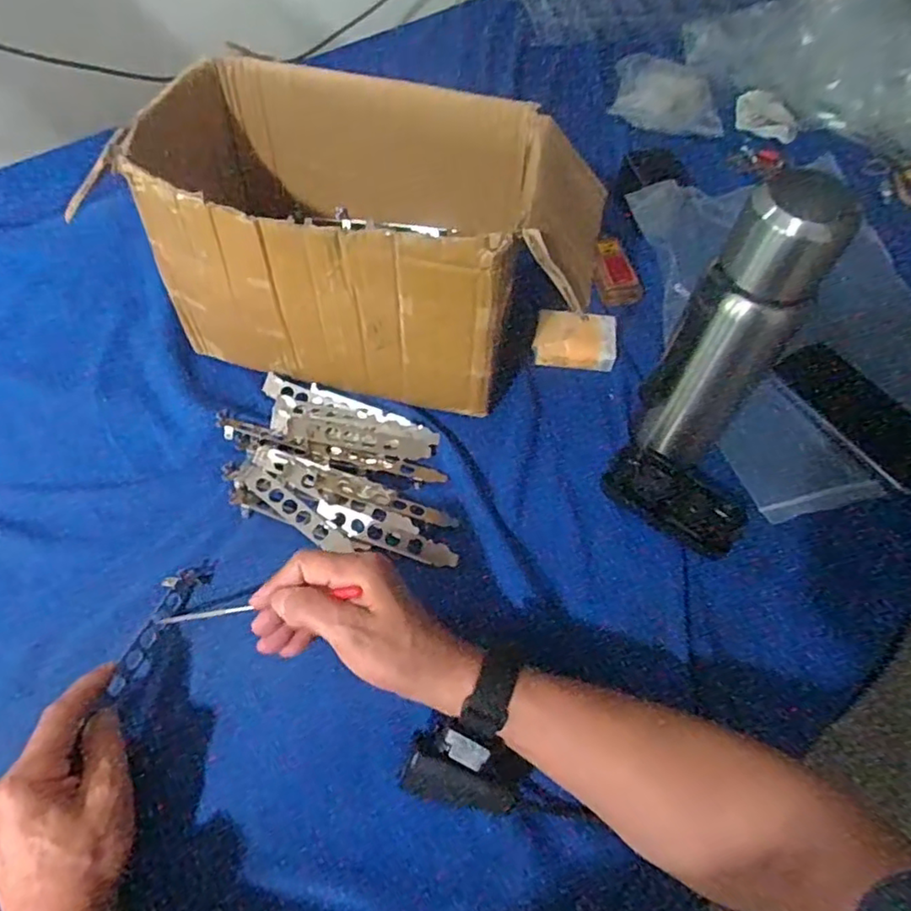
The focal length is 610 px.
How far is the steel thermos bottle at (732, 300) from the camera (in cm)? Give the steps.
Edge pixels: (827, 173), (656, 453)
Physical span ≈ 23.7 cm
Apparent span = sqrt((827 - 656)^2 + (453 - 173)^2) = 328 px
Distance from the camera = focal length * physical span / apparent span = 610 * 23.7 / 328 = 44.1 cm
